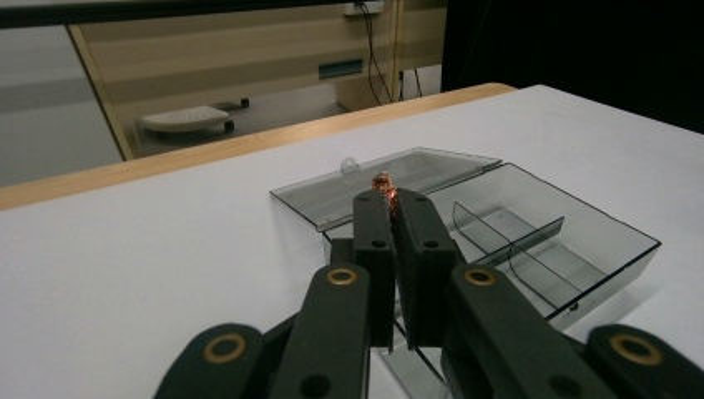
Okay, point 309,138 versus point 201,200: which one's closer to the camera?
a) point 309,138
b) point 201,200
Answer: b)
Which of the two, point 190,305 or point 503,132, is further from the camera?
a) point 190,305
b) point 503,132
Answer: b)
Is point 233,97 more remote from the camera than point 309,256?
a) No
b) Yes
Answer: b)
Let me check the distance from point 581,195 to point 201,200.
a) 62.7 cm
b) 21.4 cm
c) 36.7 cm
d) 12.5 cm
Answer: c)
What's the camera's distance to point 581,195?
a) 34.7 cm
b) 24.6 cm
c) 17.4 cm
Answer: a)
